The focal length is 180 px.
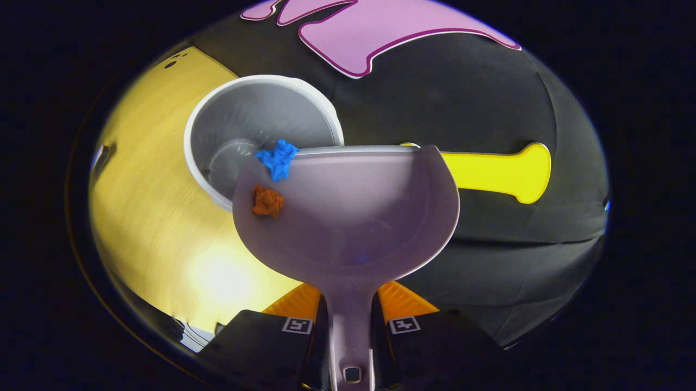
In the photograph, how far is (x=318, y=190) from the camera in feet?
0.58

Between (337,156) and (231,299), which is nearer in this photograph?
(337,156)

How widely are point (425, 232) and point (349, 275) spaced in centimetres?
8.1

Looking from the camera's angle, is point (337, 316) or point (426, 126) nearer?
point (337, 316)

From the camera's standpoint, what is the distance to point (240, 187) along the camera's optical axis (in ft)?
0.47

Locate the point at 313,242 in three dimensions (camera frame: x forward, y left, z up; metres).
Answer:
(0.162, 0.035, -0.047)

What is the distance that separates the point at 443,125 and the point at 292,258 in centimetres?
28.2

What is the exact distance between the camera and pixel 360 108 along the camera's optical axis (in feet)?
0.81

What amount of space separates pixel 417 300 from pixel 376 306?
1.07 inches

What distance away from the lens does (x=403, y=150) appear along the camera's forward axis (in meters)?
0.17

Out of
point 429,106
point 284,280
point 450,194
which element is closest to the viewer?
point 450,194

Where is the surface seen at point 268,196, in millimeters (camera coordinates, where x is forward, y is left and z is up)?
(163, 82, 4)

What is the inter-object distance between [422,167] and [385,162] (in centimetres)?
4.1

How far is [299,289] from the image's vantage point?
0.11m

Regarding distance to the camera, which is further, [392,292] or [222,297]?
[222,297]

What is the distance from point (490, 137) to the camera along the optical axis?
19.4 cm

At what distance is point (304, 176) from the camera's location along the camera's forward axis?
18.0 cm

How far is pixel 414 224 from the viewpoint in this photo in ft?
0.52

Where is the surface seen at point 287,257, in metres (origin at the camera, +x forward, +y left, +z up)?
(0.142, 0.055, -0.059)

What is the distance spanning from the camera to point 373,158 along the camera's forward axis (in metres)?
0.17

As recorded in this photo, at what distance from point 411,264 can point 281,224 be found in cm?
13.0

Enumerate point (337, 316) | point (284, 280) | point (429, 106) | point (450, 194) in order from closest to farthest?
point (337, 316) < point (450, 194) < point (429, 106) < point (284, 280)

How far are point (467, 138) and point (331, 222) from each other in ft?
0.83
